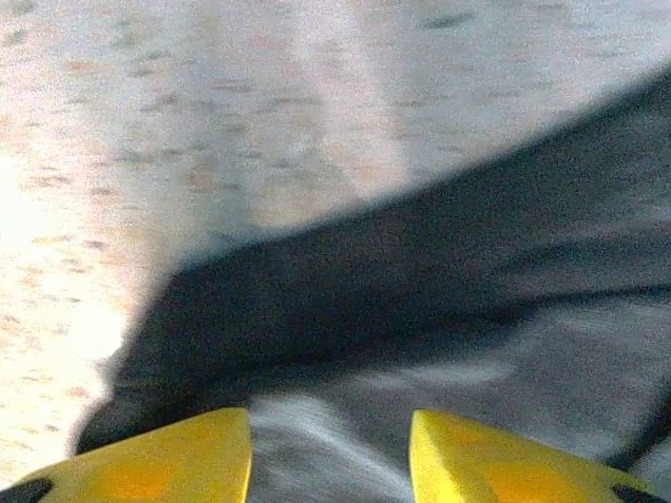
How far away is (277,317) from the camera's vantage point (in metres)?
0.110

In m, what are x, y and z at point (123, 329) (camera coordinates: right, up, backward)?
(-0.048, -0.018, -0.104)

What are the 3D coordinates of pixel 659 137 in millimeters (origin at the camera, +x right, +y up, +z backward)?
(81, 28, -120)

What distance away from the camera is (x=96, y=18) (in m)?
0.082

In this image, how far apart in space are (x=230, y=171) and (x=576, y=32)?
3.19 inches

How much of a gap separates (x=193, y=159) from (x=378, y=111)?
40 millimetres

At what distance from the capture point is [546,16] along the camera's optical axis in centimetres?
10.2

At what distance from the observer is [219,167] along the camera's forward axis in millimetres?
97

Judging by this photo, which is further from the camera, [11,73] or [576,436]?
[576,436]

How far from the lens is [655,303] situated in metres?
0.137

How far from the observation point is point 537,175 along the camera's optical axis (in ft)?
0.375

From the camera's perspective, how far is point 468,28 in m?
0.099

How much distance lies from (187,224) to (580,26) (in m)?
0.095

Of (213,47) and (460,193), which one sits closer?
(213,47)

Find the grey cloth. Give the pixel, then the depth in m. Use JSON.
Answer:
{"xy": [421, 284], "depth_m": 0.116}

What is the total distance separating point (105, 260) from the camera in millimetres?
97

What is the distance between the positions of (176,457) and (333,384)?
0.053 m

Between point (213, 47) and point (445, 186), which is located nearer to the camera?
point (213, 47)
